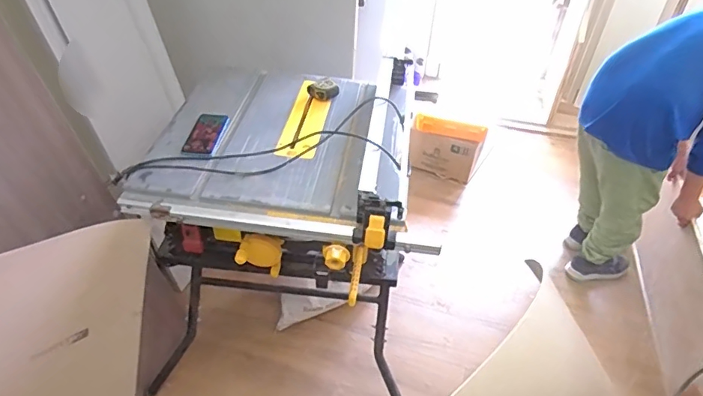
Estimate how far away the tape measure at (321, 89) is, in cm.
131.2
